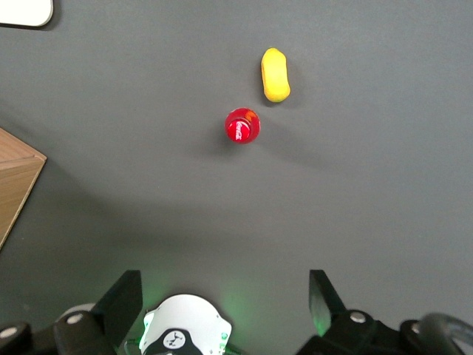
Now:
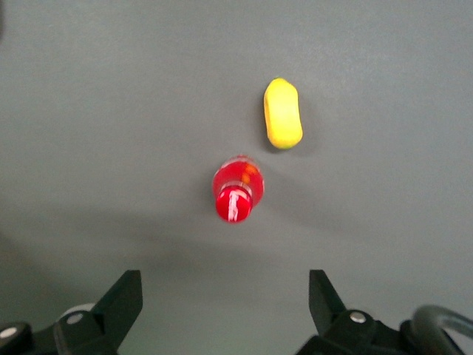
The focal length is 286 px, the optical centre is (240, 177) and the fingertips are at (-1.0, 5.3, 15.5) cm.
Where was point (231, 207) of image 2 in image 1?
[237, 131]
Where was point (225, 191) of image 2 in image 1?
[232, 122]
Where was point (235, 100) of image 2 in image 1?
[239, 66]
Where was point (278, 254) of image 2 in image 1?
[273, 184]
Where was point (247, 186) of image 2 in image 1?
[248, 121]
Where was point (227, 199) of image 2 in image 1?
[234, 126]
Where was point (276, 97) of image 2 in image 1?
[269, 62]
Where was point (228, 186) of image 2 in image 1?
[235, 119]
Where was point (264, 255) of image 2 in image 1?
[263, 185]
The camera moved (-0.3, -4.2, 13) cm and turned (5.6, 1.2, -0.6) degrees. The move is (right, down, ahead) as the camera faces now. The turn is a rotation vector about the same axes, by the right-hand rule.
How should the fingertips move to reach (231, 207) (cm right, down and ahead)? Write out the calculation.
Match in image 1: (237, 131)
Lens distortion: small
With the camera's turn undone = (237, 131) rotated by (-5.6, -1.2, 0.6) degrees = (231, 159)
Parallax in y = 159 - 207 = -48 px
Pixels from centre = 159 - 177 = -18 px
Depth = (focal length × move down - pixels from centre × move ahead) / parallax = (286 × (-4.2) - (-18) × 13) / (-48) = (-1201.2 - (-234)) / (-48) = -967.2 / (-48) = 20.2 cm
Right of the camera = (x - centre x) × depth / focal length = (231 - 240) × 20.2 / 286 = -0.6 cm
Down from the camera = (y - centre y) × depth / focal length = (207 - 177) × 20.2 / 286 = 2.1 cm
Offset = (right, down, depth) - fingertips = (-0.6, 2.1, 20.2) - (-1.0, 5.3, 15.5) = (0.4, -3.2, 4.7) cm
Between the fingers? no
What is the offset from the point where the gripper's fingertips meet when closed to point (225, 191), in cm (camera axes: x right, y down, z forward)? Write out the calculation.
Match in image 1: (232, 122)
Lens distortion: small
With the camera's turn undone = (232, 122) rotated by (-5.6, -1.2, 0.6) degrees = (227, 150)
Parallax in y = 150 - 191 = -41 px
Pixels from centre = 150 - 177 = -27 px
Depth = (focal length × move down - pixels from centre × move ahead) / parallax = (286 × (-4.2) - (-27) × 13) / (-41) = (-1201.2 - (-351)) / (-41) = -850.2 / (-41) = 20.7 cm
Right of the camera = (x - centre x) × depth / focal length = (225 - 240) × 20.7 / 286 = -1.1 cm
Down from the camera = (y - centre y) × depth / focal length = (191 - 177) × 20.7 / 286 = 1.0 cm
Offset = (right, down, depth) - fingertips = (-1.1, 1.0, 20.7) - (-1.0, 5.3, 15.5) = (-0.1, -4.3, 5.2) cm
Between the fingers? no
